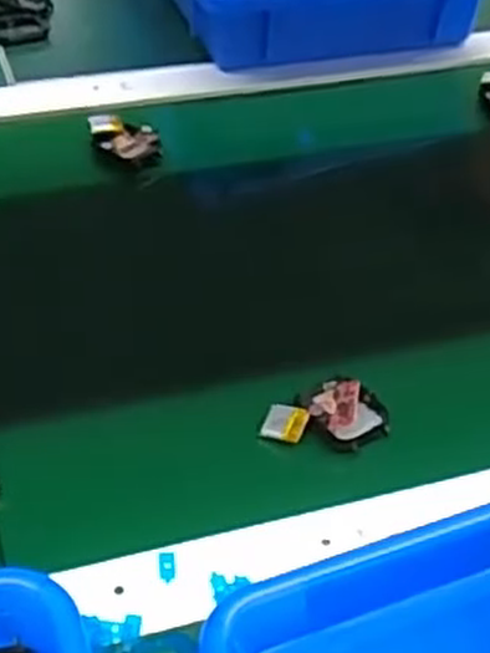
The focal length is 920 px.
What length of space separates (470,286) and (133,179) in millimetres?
743

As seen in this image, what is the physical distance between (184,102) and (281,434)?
0.35 meters

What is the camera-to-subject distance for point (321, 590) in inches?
14.73

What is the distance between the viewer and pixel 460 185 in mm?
1235

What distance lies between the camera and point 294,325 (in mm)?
1249

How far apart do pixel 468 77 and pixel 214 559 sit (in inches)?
18.60

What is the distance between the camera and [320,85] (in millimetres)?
742

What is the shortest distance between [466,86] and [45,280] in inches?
21.98

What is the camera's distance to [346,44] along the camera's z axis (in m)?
0.76

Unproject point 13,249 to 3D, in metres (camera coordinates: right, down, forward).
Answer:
(-0.270, -0.087, 1.089)

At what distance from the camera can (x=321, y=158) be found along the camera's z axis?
80.7cm

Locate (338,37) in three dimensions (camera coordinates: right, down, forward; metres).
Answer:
(0.073, -0.221, 0.759)

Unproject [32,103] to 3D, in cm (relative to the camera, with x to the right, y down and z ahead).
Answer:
(-15.4, -15.9, 69.5)

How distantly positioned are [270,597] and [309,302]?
863 mm

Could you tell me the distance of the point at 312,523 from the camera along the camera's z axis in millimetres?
430

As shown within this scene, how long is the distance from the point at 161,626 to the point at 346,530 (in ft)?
0.33

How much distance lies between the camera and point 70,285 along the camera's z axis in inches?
43.40

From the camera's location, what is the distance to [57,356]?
1119 mm
